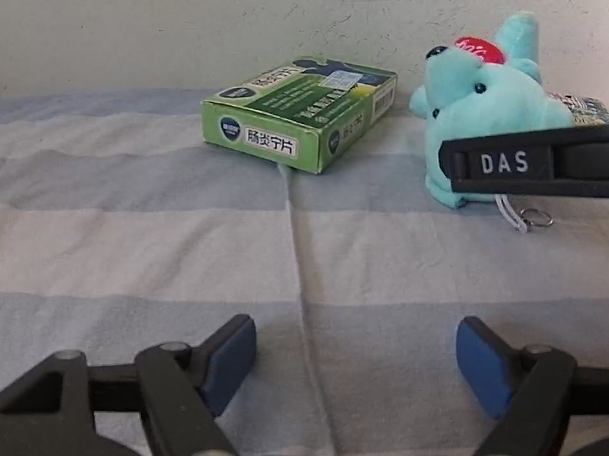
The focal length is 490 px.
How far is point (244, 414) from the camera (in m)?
0.138
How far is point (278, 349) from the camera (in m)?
0.160
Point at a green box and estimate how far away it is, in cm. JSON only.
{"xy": [306, 111], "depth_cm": 25.7}
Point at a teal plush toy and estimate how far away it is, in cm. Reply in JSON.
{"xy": [479, 88], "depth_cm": 23.3}
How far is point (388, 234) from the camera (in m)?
0.218
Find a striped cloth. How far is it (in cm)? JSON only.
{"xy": [11, 233], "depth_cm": 19.6}
